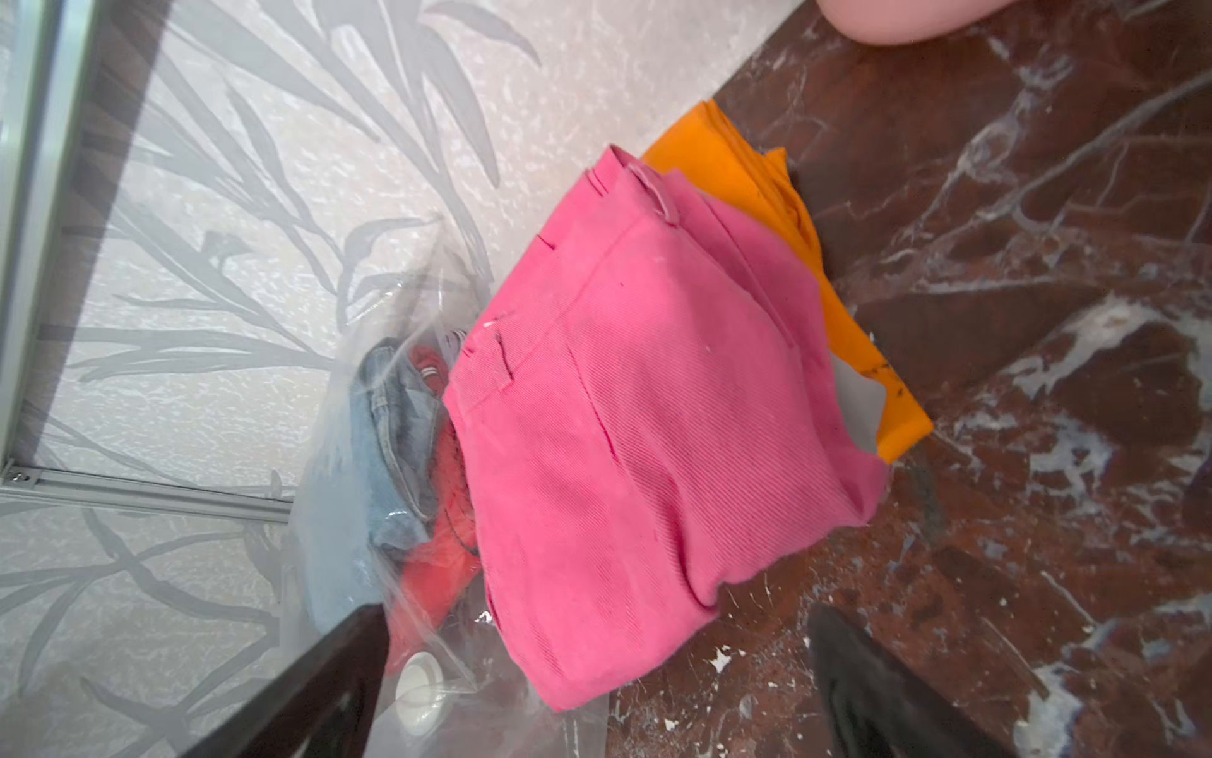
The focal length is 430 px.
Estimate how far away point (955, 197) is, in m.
0.24
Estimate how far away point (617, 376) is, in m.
0.21
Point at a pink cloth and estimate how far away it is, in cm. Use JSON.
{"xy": [663, 456], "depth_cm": 17.8}
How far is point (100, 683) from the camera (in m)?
0.57
